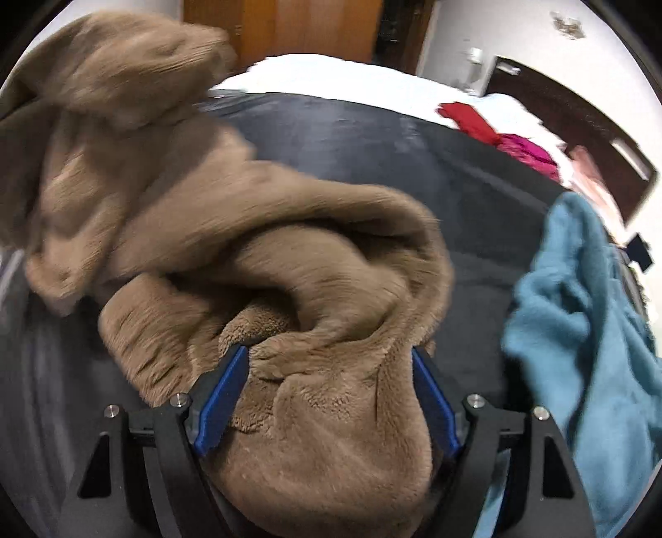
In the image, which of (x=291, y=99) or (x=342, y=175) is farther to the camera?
(x=291, y=99)

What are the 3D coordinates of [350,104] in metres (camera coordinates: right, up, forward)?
(0.038, 0.280, 0.328)

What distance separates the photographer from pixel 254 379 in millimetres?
106

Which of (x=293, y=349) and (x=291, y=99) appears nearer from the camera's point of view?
(x=293, y=349)

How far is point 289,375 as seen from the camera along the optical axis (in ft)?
0.343

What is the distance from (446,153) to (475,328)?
246mm

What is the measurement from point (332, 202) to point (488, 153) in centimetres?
38.5

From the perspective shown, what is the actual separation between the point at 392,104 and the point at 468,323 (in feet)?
3.328

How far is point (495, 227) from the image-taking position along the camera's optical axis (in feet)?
0.681

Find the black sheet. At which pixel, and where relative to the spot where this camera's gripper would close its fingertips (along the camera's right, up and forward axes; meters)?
(352,137), offset (0.030, 0.205, 0.131)

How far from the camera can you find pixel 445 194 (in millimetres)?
222

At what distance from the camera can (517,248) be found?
19.7 centimetres

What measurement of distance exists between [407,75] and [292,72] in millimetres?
922

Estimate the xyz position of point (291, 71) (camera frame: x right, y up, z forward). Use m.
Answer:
(-0.167, 1.002, 0.891)

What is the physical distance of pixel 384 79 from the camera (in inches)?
41.49

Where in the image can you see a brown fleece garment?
(257, 232)

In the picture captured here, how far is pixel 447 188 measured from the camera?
22.9 cm

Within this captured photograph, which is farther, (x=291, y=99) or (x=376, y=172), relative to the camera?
(x=291, y=99)

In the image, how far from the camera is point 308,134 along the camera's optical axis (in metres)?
0.255
